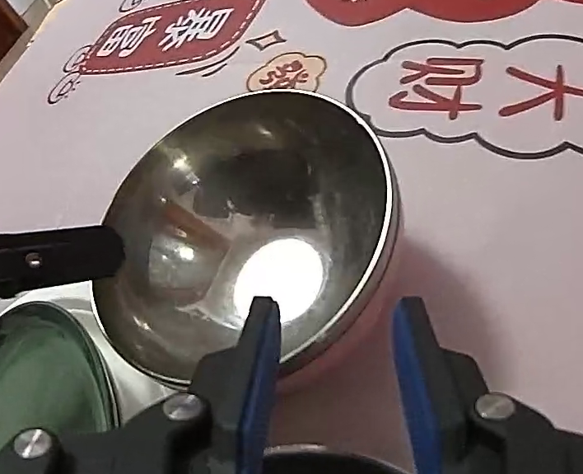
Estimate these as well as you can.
For this image, determine the depth of the spot at pixel [248, 97]. I need it in centimetres.

Approximately 20.2 centimeters.

Distance of the spot at pixel [539, 54] from the lens, in centimetres?

Approximately 23.4 centimeters.

Give me the depth of the spot at pixel [450, 314]. I need it in centimetres.

Approximately 19.3 centimeters.

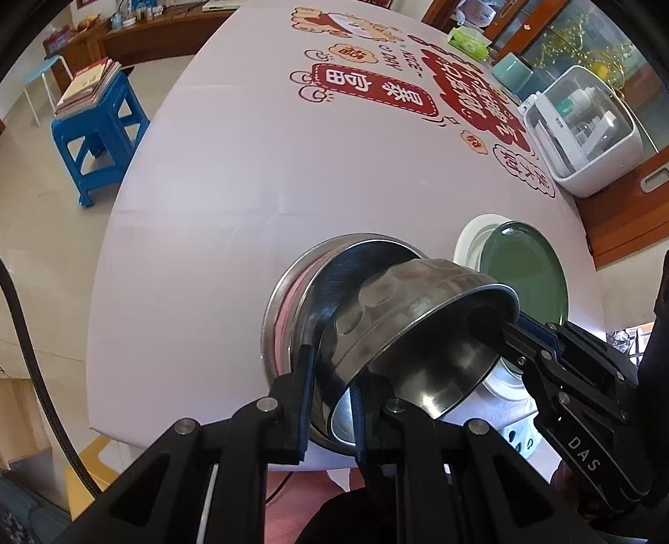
For this image, determine the depth of the spot at pixel [366, 401]. I need it in centimetres.

Approximately 7.9 centimeters.

Distance of the spot at pixel [424, 359] from the lens, in centimetres?

Approximately 14.8 centimeters.

Give me the depth of the spot at pixel [184, 312]. I need it in centimetres.

Approximately 18.7 centimeters.

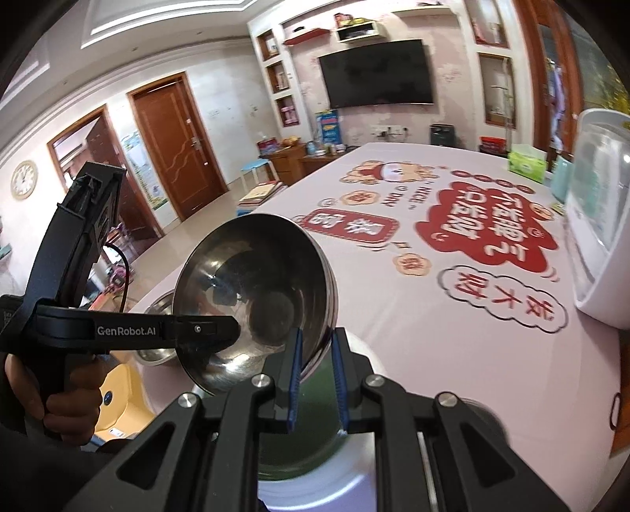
For this image, determine the depth of the spot at pixel [329, 135]. I need it in centimetres.

Approximately 231.9 centimeters.

Distance of the spot at pixel [351, 158] from the lens, in centimetres?

Approximately 82.0 centimeters.

Give me the depth of the spot at pixel [504, 395]. I need it in centimetres.

Approximately 17.2 centimeters.

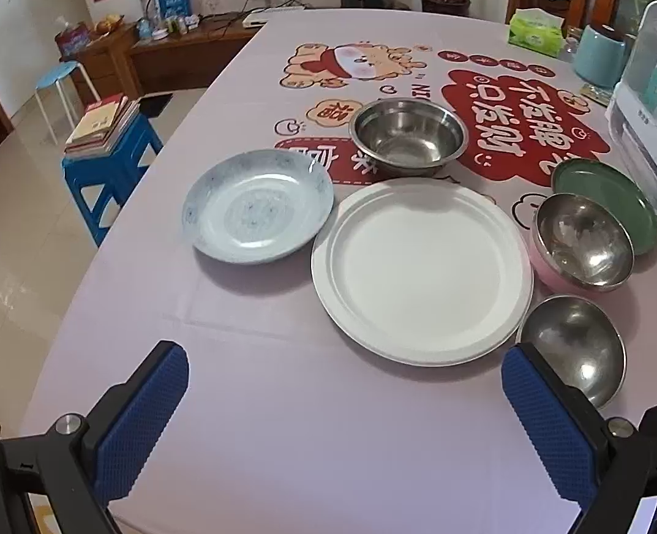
For this image, determine the depth of the spot at pixel [395, 53]. I need it in centimetres.

Approximately 67.9 centimeters.

Distance of the spot at pixel [54, 101] from the lens, in centimetres?

Approximately 239.3 centimeters.

Give me the depth of the spot at pixel [471, 78]. I need it in centimetres.

Approximately 60.9 centimeters.

